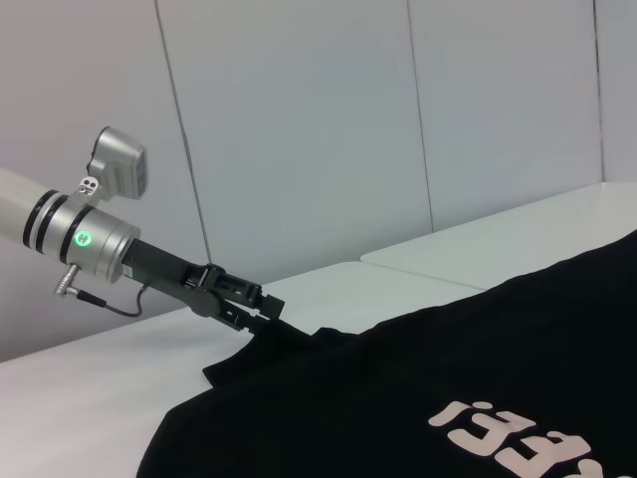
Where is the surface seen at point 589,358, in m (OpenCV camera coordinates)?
(0.205, 0.092, 0.471)

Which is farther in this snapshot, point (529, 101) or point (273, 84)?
point (529, 101)

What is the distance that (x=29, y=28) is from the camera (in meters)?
0.732

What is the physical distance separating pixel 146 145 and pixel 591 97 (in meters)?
0.828

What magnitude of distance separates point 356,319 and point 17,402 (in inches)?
13.45

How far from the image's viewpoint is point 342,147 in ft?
3.093

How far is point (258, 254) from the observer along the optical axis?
90.9 cm

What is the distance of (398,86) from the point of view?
96.9cm

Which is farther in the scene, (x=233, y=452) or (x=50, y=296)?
(x=50, y=296)

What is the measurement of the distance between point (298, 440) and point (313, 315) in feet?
0.912

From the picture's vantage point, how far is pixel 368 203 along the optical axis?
0.979 m

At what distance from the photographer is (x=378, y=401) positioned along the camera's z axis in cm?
44.8

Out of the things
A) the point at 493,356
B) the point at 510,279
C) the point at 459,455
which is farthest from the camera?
the point at 510,279

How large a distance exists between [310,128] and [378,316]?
374mm

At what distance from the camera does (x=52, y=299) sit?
78.5cm

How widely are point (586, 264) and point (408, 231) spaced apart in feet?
1.173

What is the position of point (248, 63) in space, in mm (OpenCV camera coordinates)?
(-108, -251, 857)

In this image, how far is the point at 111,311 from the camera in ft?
2.684

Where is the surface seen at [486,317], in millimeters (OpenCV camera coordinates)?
(156, 74, 583)

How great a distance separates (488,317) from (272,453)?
0.889ft

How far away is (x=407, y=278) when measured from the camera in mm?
772

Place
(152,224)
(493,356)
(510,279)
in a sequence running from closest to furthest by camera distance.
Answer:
(493,356) < (510,279) < (152,224)
